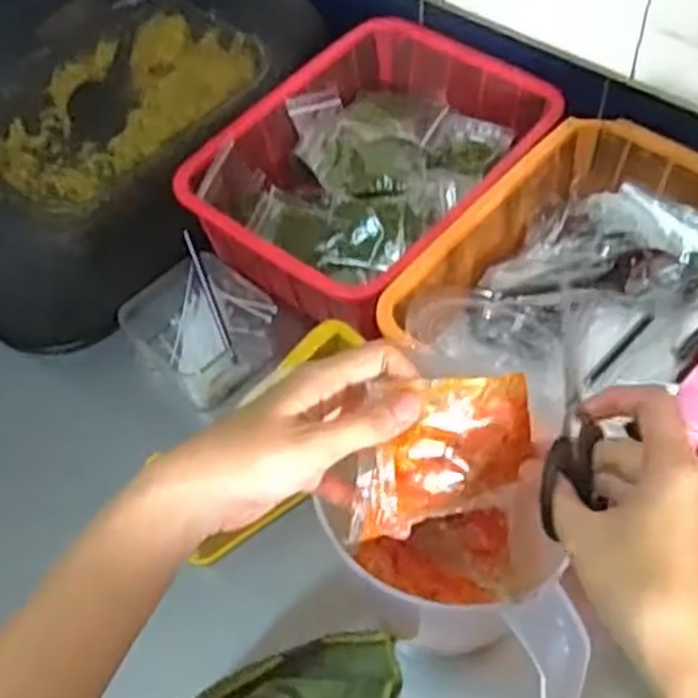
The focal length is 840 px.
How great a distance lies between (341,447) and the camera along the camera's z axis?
380mm

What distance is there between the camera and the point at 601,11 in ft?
2.259

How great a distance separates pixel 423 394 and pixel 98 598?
0.570 ft

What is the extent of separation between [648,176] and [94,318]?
50.4 cm

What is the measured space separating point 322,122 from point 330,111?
2.1cm

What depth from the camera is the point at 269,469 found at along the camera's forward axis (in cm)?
37.2

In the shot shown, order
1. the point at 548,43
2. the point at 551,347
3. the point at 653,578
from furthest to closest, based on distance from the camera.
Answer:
the point at 548,43, the point at 551,347, the point at 653,578

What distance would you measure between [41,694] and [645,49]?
62.7cm

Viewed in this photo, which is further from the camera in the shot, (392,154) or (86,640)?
(392,154)

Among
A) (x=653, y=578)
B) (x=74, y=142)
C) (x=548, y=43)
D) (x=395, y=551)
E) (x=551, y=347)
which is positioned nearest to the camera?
(x=653, y=578)

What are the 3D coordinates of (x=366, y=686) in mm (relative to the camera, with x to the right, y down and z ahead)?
(11, 227, 549)

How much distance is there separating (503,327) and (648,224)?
0.557ft

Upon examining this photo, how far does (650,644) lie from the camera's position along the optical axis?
1.077 ft

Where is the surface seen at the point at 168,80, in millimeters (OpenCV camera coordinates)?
(-190, -280, 896)

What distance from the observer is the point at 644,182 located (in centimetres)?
73.8

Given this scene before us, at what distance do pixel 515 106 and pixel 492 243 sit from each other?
172 mm

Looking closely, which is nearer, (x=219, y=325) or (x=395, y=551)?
(x=395, y=551)

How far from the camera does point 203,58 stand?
899mm

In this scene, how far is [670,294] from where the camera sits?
2.246ft

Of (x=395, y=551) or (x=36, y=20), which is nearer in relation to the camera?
(x=395, y=551)

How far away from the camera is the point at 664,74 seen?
0.684 metres

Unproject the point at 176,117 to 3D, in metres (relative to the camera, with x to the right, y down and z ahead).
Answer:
(-0.180, -0.238, 0.884)

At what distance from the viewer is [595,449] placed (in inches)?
16.26
